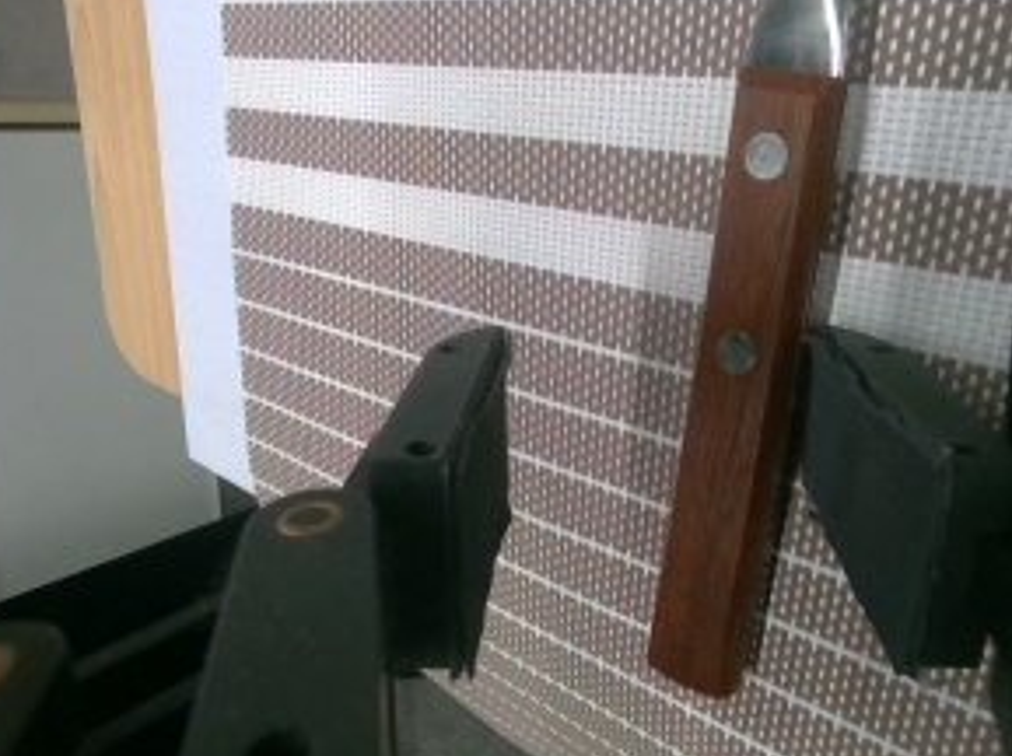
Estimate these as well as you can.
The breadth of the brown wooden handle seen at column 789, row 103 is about 1.3 centimeters.
